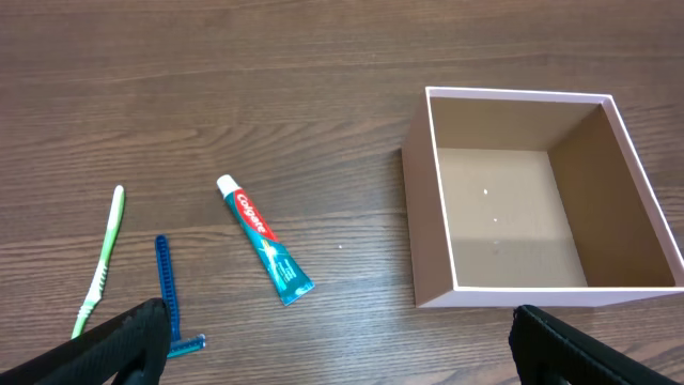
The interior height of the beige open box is 9.9 centimetres.
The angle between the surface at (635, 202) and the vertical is 0°.
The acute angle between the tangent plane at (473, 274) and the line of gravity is 89°.
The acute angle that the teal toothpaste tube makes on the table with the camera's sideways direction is 55°.
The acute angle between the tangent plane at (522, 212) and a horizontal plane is 0°.
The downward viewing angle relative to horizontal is 64°.
